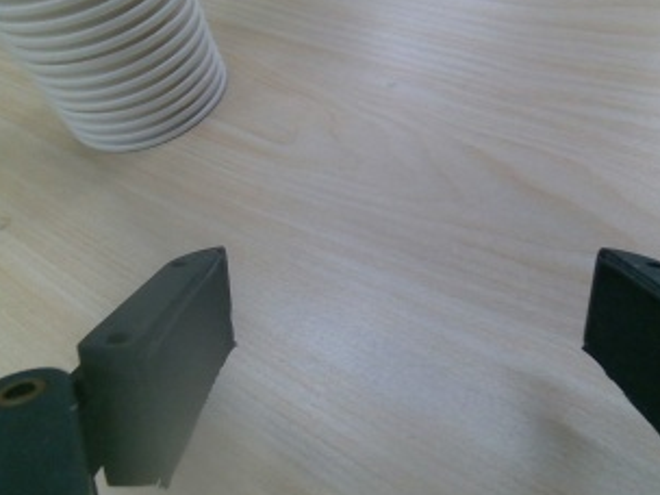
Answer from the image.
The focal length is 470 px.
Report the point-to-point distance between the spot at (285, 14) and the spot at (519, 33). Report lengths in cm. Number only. 11.7
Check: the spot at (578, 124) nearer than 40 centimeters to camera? yes
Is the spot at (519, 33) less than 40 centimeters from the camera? yes
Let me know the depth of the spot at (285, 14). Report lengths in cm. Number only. 24.3
